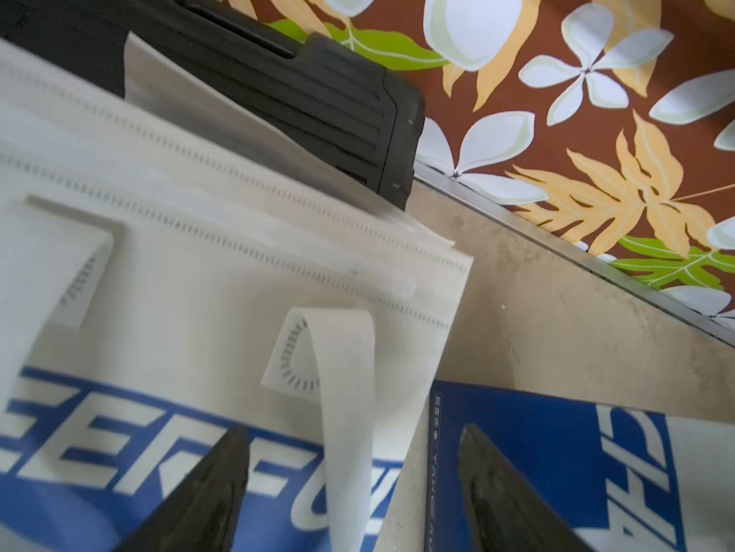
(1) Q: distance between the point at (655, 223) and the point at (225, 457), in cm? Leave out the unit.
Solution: 50.8
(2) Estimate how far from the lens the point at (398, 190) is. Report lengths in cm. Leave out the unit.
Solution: 26.9
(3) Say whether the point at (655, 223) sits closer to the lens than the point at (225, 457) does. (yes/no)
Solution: no
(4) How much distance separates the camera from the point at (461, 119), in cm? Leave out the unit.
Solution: 33.8
